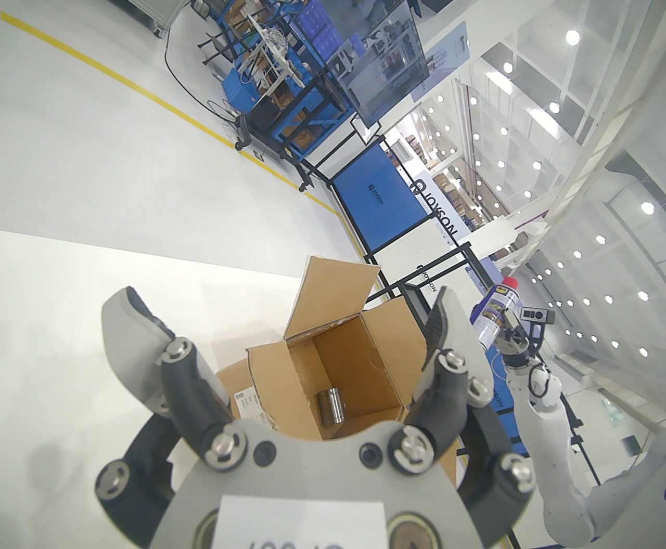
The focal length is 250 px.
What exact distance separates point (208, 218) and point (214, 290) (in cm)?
129.1

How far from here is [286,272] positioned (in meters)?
1.963

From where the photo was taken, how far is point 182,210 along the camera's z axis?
1.463m

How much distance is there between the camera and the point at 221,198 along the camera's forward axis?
179.8 cm

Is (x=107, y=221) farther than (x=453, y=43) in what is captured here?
No

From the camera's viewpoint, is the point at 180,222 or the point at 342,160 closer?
the point at 180,222

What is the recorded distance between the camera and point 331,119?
2.999 m

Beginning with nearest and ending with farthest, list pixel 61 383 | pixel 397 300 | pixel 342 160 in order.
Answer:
pixel 61 383, pixel 397 300, pixel 342 160

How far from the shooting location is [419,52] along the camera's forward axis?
2377 mm

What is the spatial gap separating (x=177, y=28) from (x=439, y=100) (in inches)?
188.80

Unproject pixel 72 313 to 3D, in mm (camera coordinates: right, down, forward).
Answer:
(-307, 43, 293)

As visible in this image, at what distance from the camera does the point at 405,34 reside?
2194 millimetres

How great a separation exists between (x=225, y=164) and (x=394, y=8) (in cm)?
201.0

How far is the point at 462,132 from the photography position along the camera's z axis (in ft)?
17.007

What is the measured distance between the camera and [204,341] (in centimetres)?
41.8

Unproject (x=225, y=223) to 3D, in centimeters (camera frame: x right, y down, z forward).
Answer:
(-63.6, -38.3, 169.8)

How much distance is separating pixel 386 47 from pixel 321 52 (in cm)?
65.8

